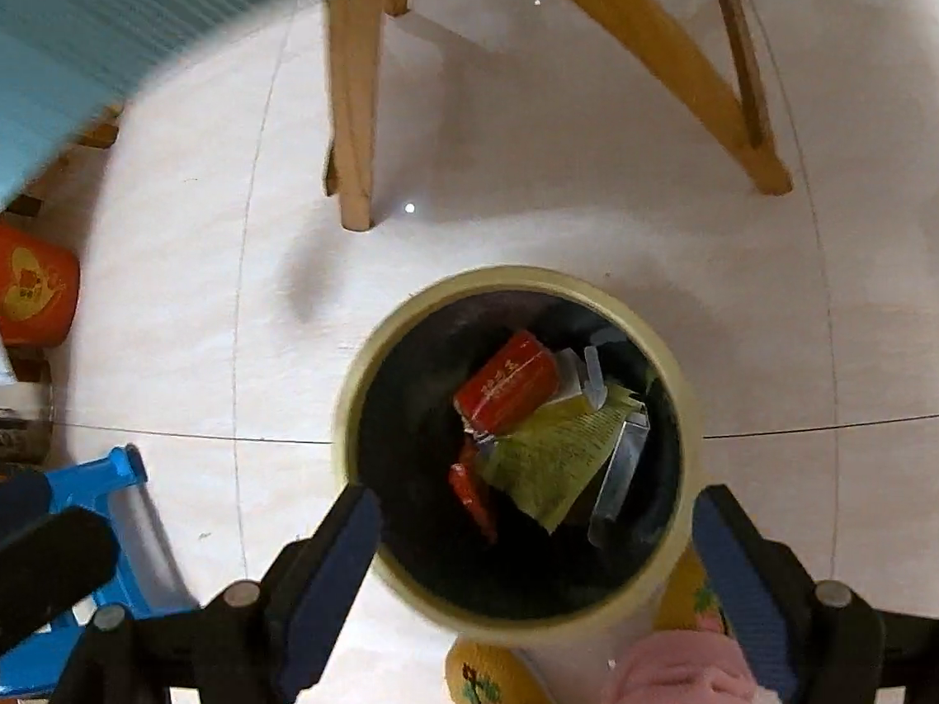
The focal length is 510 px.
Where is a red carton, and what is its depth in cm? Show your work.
Position in the image: (517, 378)
Endpoints: (470, 427), (548, 350)
Size in pixels = sqrt((548 - 470)^2 + (427 - 350)^2) = 110 px
Real size: about 9.4 cm
Distance = focal length * real size / size in pixels = 510 * 9.4 / 110 = 43.6 cm
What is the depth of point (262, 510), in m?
0.622
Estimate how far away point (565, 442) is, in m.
0.454
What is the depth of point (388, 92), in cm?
64.1
